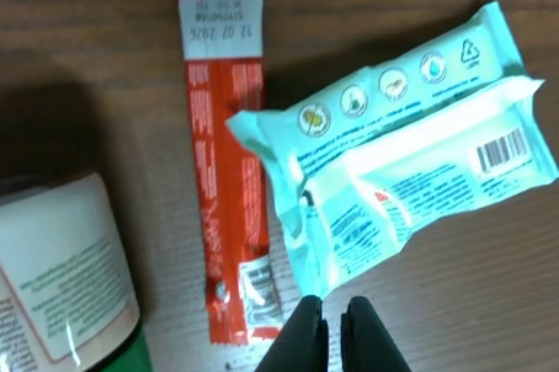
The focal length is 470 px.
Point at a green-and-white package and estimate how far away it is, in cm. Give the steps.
Position in the image: (408, 147)
Endpoints: (369, 67), (435, 218)
Size in the image = √((435 - 369)² + (218 - 67)²) = 165 px
Physical size ≈ 6.9 cm
Depth = focal length × physical size / size in the image = 470 × 6.9 / 165 = 19.7 cm
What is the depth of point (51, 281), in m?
0.14
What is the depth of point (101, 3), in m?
0.18
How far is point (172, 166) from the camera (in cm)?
19.7
